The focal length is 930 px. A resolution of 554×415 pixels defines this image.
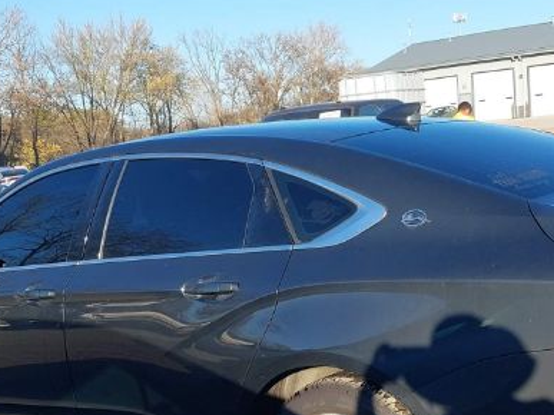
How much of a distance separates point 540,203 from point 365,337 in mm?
735

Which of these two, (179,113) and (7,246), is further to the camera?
(179,113)

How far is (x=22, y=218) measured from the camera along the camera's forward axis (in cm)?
460

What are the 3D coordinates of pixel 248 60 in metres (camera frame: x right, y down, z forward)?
(-1.66, -8.82, 57.77)

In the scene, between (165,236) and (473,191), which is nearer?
(473,191)

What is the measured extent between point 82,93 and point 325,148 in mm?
55529

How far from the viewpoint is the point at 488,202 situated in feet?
10.2

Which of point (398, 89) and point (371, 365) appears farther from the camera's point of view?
point (398, 89)

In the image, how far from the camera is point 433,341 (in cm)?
295

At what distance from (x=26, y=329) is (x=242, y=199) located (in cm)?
126

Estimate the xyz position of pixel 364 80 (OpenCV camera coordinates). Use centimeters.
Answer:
(444, -636, 4750)

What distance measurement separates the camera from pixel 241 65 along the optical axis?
190 feet

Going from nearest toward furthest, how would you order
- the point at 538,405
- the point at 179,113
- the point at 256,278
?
the point at 538,405
the point at 256,278
the point at 179,113

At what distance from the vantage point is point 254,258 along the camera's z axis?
11.5 ft

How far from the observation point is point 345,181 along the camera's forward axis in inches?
135

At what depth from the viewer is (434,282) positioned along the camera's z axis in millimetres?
3000

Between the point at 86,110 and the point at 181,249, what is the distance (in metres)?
55.5

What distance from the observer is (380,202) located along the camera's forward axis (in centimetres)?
331

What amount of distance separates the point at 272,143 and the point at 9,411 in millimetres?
1812

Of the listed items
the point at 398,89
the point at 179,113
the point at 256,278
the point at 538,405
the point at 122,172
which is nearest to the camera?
the point at 538,405

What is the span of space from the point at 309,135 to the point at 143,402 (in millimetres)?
1274

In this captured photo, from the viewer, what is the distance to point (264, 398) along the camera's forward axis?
3394 mm

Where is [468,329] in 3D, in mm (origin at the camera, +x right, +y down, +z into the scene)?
(609, 387, 2898)
